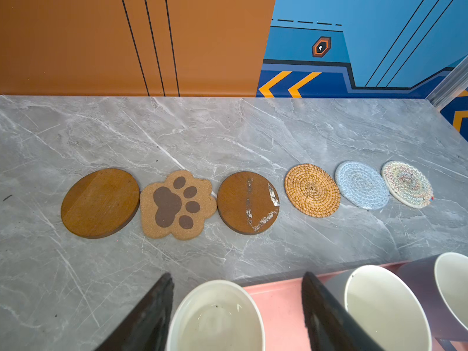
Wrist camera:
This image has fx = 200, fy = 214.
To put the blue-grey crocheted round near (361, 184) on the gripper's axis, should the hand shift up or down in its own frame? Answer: down
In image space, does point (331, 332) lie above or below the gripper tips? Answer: below
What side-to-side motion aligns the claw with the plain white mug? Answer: left by 2.6cm
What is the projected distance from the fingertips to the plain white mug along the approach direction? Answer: ~8.9cm
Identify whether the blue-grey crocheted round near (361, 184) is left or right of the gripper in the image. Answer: right
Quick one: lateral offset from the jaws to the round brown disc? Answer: left by 21.2cm
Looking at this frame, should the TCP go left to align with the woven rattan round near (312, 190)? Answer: no
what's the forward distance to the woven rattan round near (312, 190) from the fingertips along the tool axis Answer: ~25.8cm
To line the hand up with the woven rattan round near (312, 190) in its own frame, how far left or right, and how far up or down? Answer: right by 14.6cm and down by 11.0cm
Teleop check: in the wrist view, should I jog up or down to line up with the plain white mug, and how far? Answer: down by 18.4cm
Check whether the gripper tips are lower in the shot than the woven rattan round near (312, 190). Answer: yes
